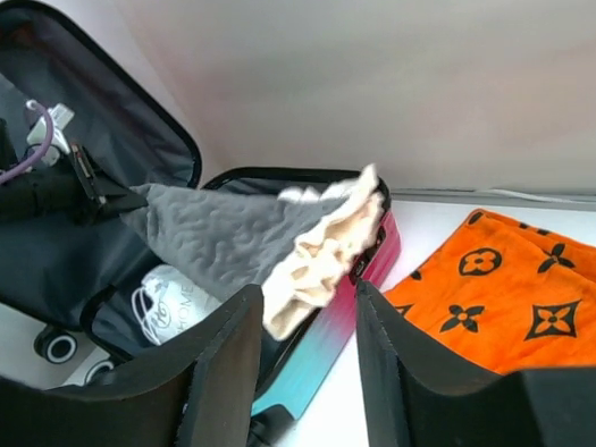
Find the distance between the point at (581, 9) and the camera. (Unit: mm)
500
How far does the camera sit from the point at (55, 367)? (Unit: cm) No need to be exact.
83
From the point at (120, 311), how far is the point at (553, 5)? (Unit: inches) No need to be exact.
29
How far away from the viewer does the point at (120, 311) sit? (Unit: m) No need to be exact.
0.74
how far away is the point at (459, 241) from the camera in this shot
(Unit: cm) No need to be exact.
63
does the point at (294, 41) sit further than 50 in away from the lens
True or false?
false
